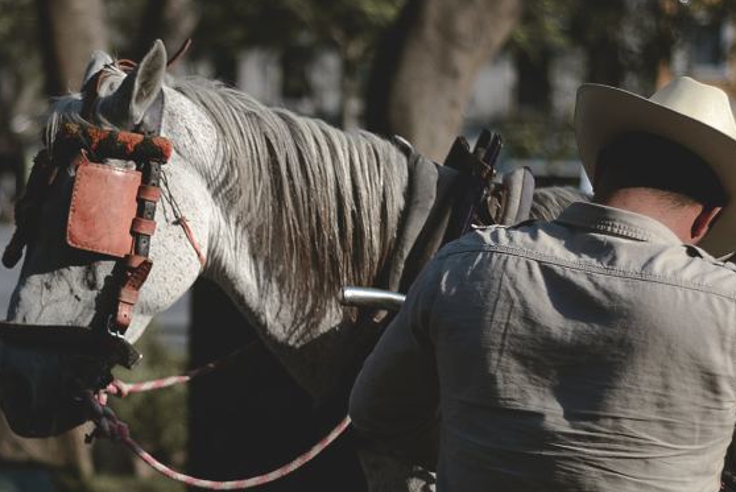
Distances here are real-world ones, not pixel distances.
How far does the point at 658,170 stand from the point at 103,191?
1213mm

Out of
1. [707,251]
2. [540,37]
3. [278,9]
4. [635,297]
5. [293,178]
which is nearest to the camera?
[635,297]

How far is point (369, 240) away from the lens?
3309 mm

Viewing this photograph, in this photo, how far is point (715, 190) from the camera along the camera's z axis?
8.25ft

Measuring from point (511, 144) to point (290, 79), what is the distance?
5.89 metres

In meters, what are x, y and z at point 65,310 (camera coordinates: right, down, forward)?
(-0.67, 0.14, 3.07)

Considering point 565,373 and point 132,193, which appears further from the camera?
point 132,193

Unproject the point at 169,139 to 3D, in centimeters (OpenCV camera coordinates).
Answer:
(-45, -24, 317)

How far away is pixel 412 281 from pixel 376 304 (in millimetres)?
308

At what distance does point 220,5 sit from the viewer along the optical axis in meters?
27.2

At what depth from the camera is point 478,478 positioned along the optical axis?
2.35 metres

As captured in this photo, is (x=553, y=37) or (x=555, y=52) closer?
(x=553, y=37)

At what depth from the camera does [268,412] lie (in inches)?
260

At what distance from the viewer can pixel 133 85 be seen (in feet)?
10.0

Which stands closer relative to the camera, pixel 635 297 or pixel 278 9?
pixel 635 297

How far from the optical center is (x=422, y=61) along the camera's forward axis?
23.8 feet

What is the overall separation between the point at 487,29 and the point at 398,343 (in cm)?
503

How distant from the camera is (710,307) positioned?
2222 mm

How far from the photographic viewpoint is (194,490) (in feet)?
21.9

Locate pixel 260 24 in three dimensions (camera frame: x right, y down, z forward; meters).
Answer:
(-2.11, -4.33, 27.83)

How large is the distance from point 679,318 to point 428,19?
5187mm

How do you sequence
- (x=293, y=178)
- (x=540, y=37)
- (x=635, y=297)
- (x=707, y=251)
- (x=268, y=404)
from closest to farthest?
1. (x=635, y=297)
2. (x=707, y=251)
3. (x=293, y=178)
4. (x=268, y=404)
5. (x=540, y=37)

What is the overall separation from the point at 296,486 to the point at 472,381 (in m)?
4.37
